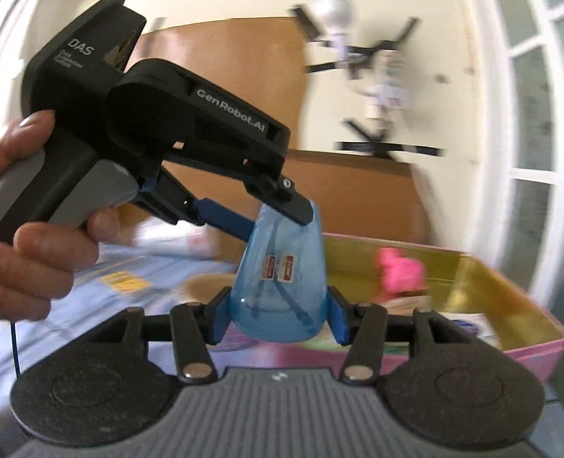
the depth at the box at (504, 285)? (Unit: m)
0.287
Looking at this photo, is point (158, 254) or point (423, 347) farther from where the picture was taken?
point (158, 254)
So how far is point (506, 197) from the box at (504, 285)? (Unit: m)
0.263
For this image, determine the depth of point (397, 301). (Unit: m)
0.322
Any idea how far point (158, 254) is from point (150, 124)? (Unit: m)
0.480
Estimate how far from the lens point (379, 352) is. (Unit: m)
0.064
